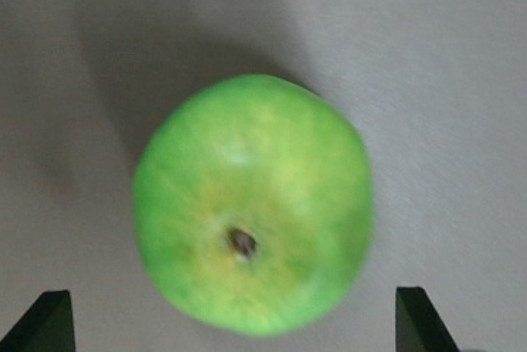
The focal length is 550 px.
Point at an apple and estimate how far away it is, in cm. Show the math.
Pixel: (254, 180)
Endpoints: (252, 75), (252, 335)
Apparent span = 335 − 75 = 260 px
Real span ≈ 7.3 cm
Depth = focal length × real span / apparent span = 550 × 7.3 / 260 = 15.4 cm
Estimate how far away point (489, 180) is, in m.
0.216
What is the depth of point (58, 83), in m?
0.209
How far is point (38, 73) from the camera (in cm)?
20.9
